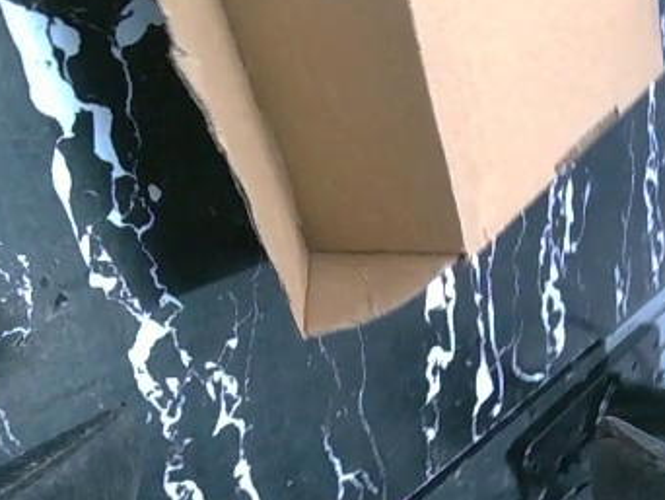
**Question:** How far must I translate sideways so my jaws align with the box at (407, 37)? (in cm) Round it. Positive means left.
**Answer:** -1

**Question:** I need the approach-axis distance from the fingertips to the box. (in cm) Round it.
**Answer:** 9

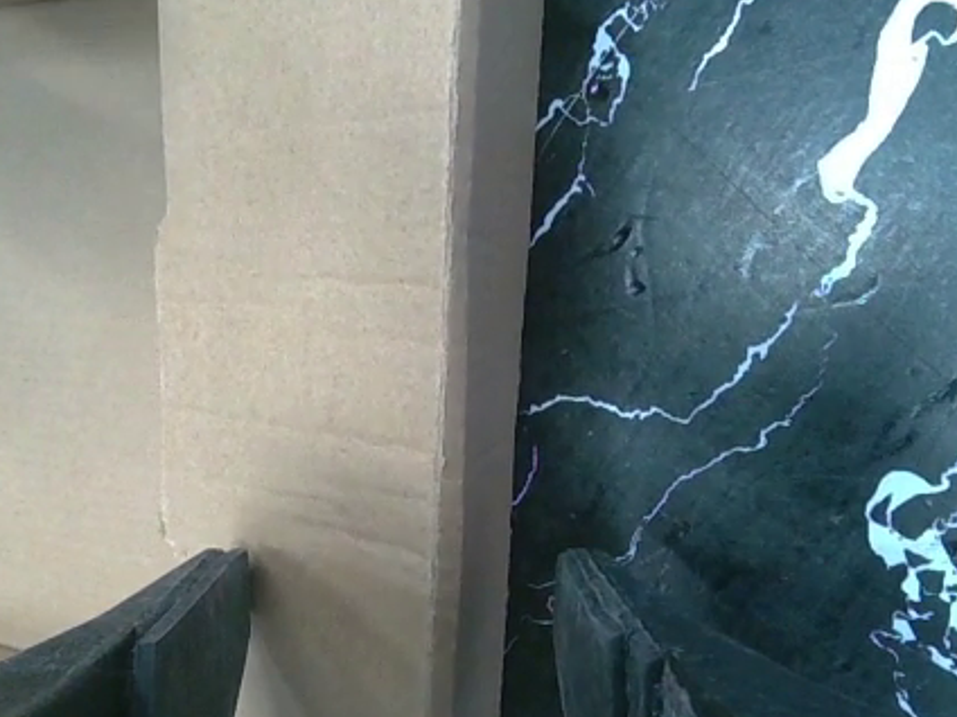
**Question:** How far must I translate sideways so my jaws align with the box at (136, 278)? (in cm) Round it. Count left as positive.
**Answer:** 7

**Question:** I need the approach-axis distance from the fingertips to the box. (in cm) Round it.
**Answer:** 9

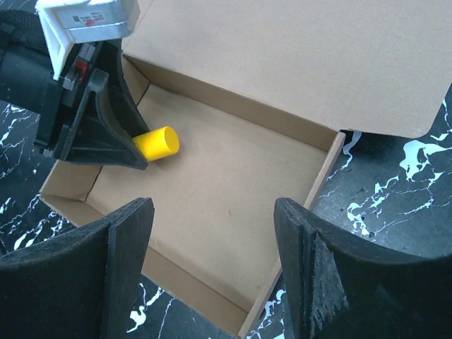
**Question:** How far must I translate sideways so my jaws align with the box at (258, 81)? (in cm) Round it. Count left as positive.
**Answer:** -4

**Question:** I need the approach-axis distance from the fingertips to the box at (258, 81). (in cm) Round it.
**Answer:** 14

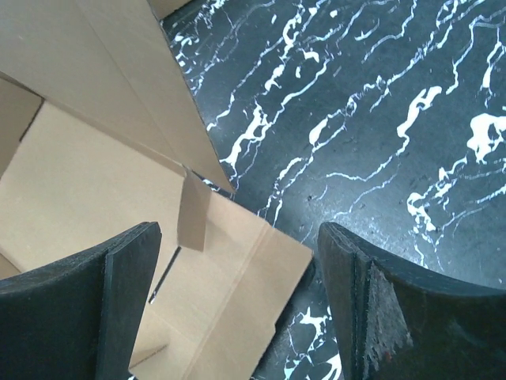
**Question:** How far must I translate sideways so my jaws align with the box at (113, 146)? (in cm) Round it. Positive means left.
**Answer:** 14

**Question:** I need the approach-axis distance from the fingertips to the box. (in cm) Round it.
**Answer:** 17

